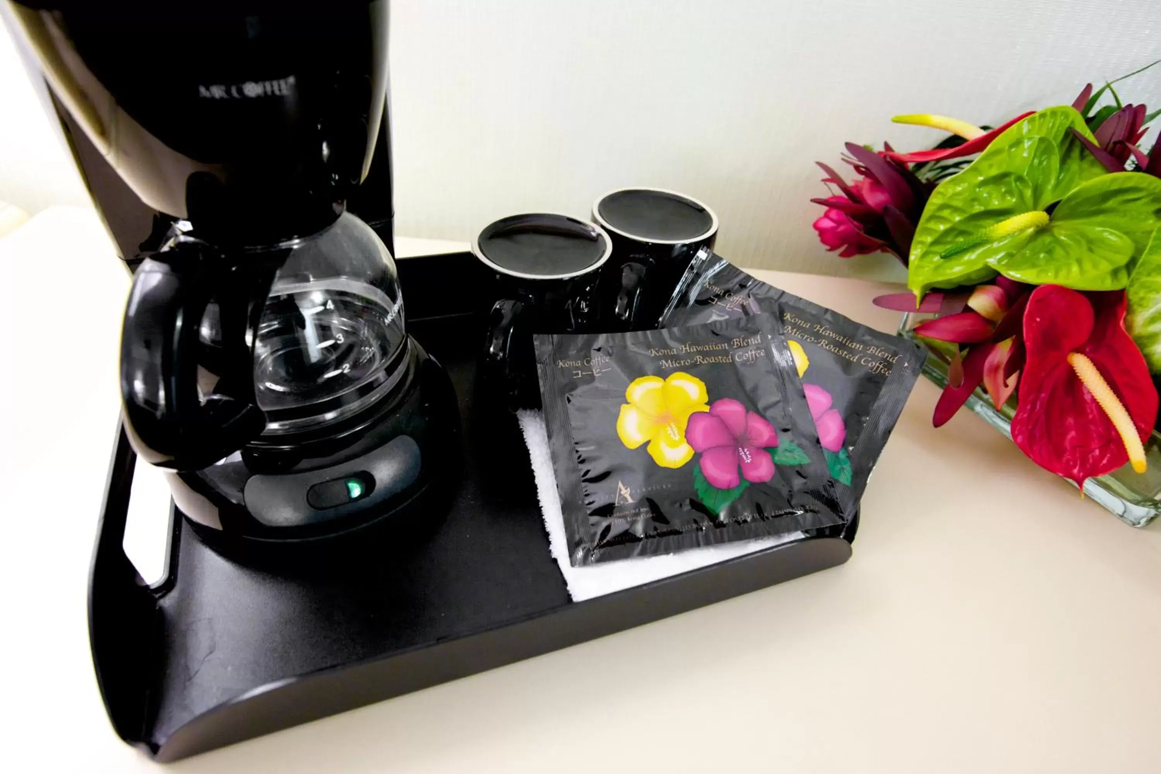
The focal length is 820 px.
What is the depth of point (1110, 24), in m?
0.564
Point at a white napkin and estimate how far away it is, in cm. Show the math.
Position in the image: (621, 569)
Endpoints: (538, 494), (798, 538)
Span in the image = √((798 − 538)² + (538 − 494)²) = 264 px
Physical span ≈ 12.4 cm
Depth = focal length × physical span ÷ span in the image = 820 × 12.4 ÷ 264 = 38.5 cm
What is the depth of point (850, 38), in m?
0.560
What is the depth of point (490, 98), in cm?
57.4
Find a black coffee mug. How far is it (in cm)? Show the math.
Position in the image: (536, 293)
Endpoints: (506, 401), (562, 216)
Span in the image = √((562 − 506)² + (401 − 216)²) = 193 px
Physical span ≈ 10.3 cm
Depth = focal length × physical span ÷ span in the image = 820 × 10.3 ÷ 193 = 43.8 cm
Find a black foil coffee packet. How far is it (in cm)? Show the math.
Position in the image: (679, 440)
Endpoints: (545, 421), (823, 458)
Span in the image = √((823 − 545)² + (458 − 421)²) = 280 px
Physical span ≈ 14.1 cm
Depth = focal length × physical span ÷ span in the image = 820 × 14.1 ÷ 280 = 41.3 cm
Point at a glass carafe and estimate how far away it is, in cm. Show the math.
Position in the image: (329, 331)
Endpoints: (296, 433), (361, 222)
Span in the image = √((361 − 296)² + (433 − 222)²) = 221 px
Physical span ≈ 10.5 cm
Depth = focal length × physical span ÷ span in the image = 820 × 10.5 ÷ 221 = 39.0 cm
